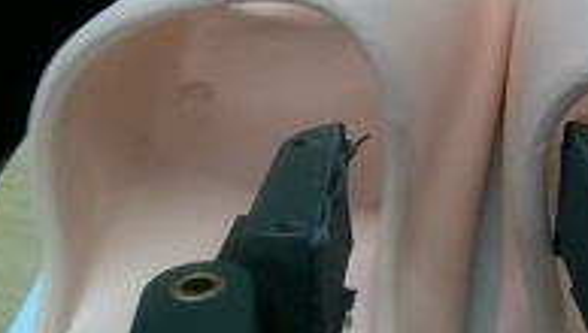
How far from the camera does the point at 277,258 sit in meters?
0.077

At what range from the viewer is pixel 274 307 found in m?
0.079

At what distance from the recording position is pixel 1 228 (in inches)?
18.68

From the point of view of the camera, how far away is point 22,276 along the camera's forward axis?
444 millimetres
